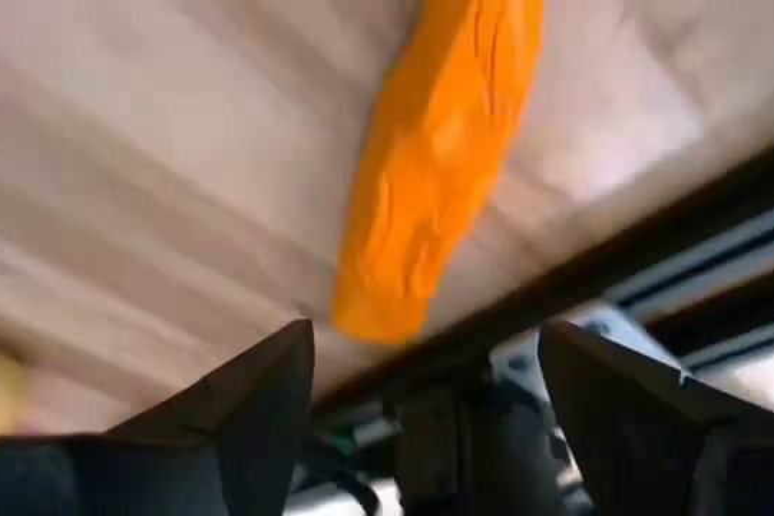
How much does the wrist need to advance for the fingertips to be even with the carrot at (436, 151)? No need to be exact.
1 inch
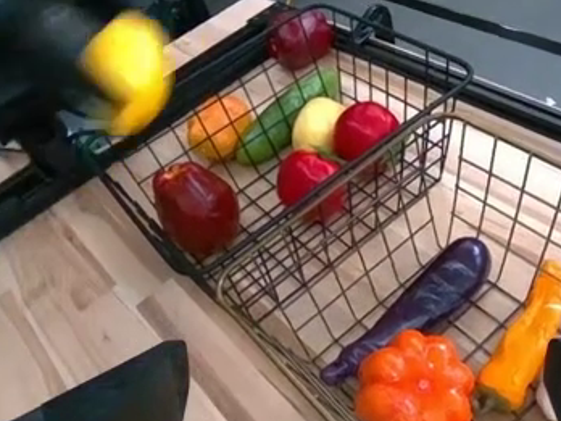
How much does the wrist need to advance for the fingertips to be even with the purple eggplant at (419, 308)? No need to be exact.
11 inches
